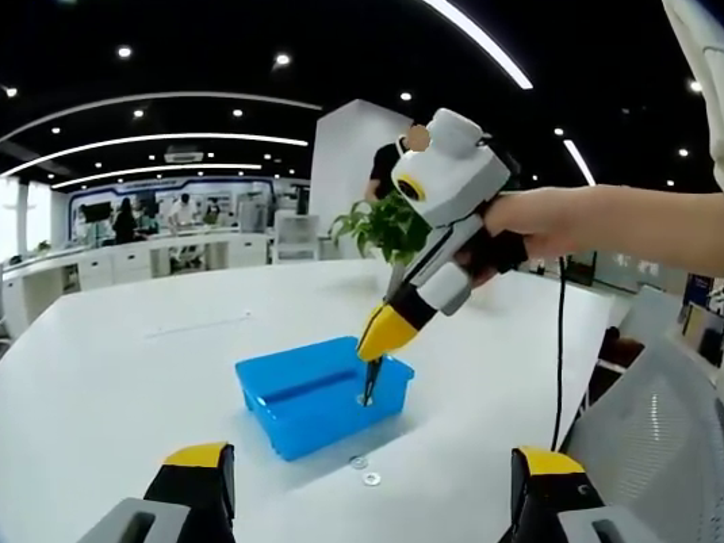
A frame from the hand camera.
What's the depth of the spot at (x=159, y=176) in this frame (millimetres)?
4324 millimetres
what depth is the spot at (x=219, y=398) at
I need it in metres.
0.290 metres
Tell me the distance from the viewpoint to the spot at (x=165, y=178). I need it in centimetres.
433.4 centimetres
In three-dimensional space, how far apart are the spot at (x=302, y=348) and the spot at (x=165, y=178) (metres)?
5.792 metres
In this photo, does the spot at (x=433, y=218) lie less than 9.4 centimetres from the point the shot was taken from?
nope
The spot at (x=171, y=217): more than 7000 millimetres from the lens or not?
nope
